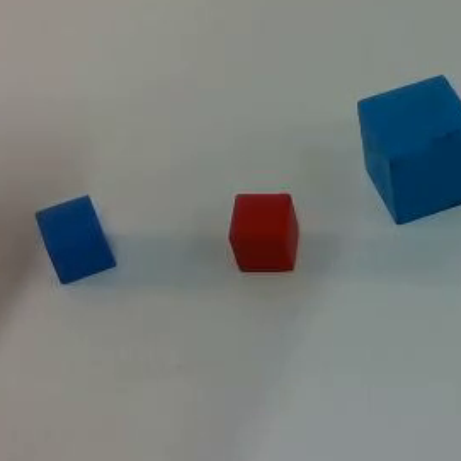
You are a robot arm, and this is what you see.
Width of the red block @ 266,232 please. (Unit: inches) 1.4
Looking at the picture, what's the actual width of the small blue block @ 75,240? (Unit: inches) 1.1
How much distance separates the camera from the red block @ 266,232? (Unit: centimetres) 51.2
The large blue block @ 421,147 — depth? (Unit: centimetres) 51.1
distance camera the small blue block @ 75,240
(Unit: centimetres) 52.2
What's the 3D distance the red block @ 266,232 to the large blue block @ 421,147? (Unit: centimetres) 8.7
